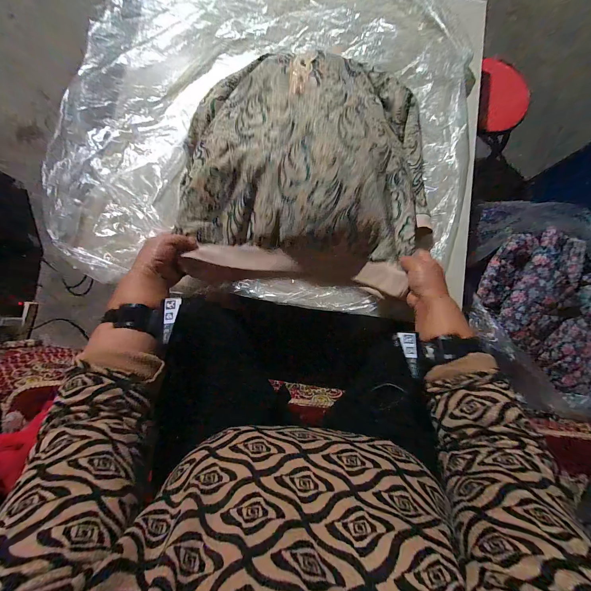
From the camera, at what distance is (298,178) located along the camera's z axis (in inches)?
18.68

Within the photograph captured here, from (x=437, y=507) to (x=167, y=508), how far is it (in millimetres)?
232

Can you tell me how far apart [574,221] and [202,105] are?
2.950ft

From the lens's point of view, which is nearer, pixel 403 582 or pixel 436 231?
pixel 403 582

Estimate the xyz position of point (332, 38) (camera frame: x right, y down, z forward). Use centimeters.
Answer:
(8.2, -57.2, 60.3)

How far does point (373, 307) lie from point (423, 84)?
19.64 inches

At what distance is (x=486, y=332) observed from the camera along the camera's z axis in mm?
607

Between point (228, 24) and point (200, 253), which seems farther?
point (228, 24)

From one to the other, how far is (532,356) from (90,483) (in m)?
0.858

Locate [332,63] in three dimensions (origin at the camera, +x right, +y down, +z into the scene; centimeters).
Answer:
(7.9, -49.5, 57.9)

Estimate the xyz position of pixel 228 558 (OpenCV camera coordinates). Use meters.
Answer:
(-0.044, 0.174, 0.180)

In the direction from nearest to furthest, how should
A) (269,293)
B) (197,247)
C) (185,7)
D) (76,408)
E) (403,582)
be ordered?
(403,582) → (76,408) → (197,247) → (269,293) → (185,7)

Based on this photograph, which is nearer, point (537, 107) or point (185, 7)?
point (185, 7)

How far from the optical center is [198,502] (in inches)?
8.52

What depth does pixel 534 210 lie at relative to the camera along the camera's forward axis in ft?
2.195

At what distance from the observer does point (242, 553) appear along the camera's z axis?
18.2 cm

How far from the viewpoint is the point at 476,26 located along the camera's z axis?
0.613 m

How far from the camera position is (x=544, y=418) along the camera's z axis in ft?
2.046

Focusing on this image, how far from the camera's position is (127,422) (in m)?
0.297

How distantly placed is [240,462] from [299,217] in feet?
1.241

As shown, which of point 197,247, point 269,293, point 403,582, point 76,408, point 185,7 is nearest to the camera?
point 403,582

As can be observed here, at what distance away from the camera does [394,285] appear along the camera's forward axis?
485 millimetres

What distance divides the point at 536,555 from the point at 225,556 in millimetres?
216
